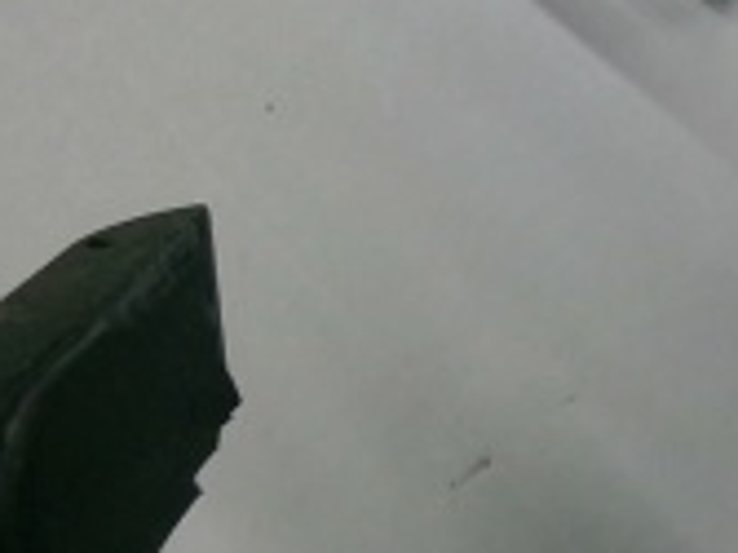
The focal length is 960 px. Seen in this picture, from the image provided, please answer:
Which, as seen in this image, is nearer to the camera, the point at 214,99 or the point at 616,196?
the point at 616,196

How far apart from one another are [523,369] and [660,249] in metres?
0.033

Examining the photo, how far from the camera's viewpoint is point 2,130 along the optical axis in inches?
7.95

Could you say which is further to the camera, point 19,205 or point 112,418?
point 19,205

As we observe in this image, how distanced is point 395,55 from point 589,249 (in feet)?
0.189

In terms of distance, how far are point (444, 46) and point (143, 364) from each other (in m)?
0.127

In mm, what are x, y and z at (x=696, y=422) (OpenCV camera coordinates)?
(54, 25, 156)

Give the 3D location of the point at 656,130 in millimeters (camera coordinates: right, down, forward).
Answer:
(55, -28, 178)

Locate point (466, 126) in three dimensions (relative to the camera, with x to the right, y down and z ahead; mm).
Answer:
(19, -29, 185)

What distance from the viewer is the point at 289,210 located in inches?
7.25

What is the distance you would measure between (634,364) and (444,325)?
34 millimetres

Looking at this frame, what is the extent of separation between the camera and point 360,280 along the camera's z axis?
6.93 inches

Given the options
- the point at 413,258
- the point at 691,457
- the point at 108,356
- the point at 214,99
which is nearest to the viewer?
the point at 108,356

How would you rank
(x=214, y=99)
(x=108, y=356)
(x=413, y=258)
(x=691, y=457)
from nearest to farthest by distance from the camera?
1. (x=108, y=356)
2. (x=691, y=457)
3. (x=413, y=258)
4. (x=214, y=99)

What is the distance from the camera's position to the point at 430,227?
178mm

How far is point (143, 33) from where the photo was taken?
20.7cm

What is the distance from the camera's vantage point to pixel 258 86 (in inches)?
7.74

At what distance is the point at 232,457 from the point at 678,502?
0.073 metres

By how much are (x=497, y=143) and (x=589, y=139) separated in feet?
0.059

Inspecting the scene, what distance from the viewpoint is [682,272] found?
166 mm

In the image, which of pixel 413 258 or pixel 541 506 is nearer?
pixel 541 506

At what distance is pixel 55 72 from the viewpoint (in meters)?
0.206

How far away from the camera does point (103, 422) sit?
77 millimetres
